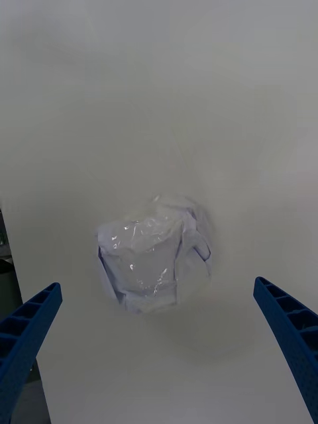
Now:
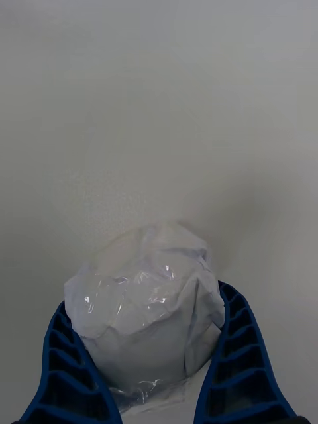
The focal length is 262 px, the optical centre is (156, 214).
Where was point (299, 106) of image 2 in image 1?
[260, 103]
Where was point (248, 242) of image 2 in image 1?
[227, 202]
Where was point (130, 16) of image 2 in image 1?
[138, 49]
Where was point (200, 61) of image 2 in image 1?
[188, 77]
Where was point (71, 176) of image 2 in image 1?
[102, 162]
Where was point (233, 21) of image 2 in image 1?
[211, 47]
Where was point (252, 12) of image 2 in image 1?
[224, 40]
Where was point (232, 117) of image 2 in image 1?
[213, 114]
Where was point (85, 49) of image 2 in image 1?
[108, 74]
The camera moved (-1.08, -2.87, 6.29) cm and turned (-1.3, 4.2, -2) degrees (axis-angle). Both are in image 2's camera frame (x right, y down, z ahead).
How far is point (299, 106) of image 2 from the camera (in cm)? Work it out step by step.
Match in image 1: (260, 103)
Lens distortion: small
Without the rotation = (260, 103) rotated by (1.3, -4.2, 2) degrees = (243, 102)
Shift in x = 243 − 299 = -56 px
Pixels from centre = 243 − 156 = 87 px
Depth = (focal length × move right − pixels from centre × move ahead) / shift = (262 × (-1.08) − 87 × 6.29) / (-56) = (-282.96 − 547.23) / (-56) = -830.19 / (-56) = 14.8 cm
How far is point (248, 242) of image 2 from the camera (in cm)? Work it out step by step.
Match in image 1: (227, 202)
Lens distortion: small
Without the rotation = (227, 202) rotated by (1.3, -4.2, 2) degrees = (207, 198)
Shift in y = 198 − 242 = -44 px
Pixels from centre = 198 − 214 = -16 px
Depth = (focal length × move down − pixels from centre × move ahead) / shift = (262 × (-2.87) − (-16) × 6.29) / (-44) = (-751.94 − (-100.64)) / (-44) = -651.3 / (-44) = 14.8 cm
